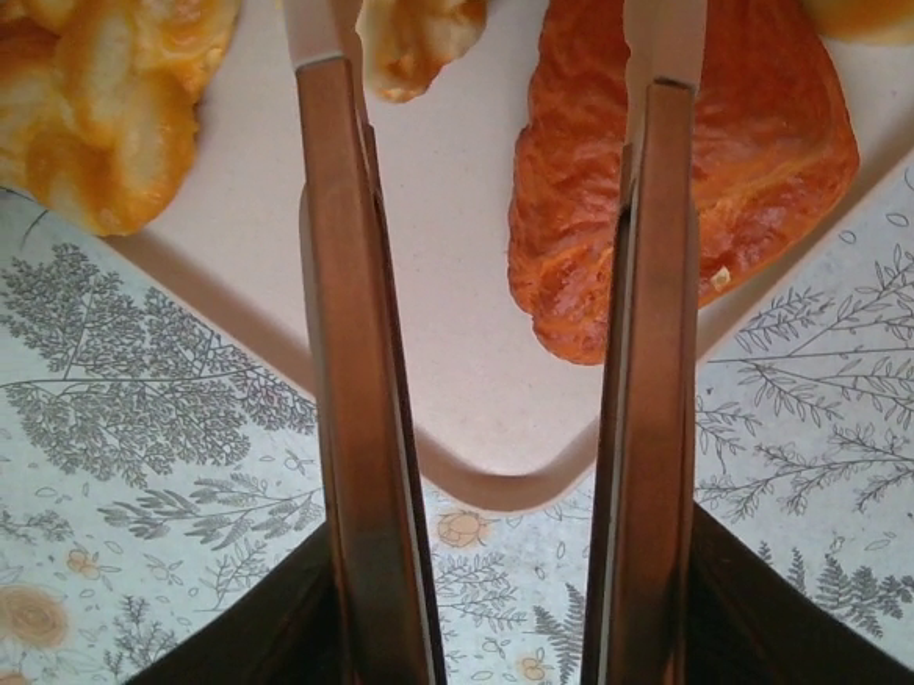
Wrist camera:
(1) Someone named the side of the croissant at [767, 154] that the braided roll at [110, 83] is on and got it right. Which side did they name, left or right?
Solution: Left.
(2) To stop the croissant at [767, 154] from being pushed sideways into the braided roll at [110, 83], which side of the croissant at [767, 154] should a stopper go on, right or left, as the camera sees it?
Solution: Left.
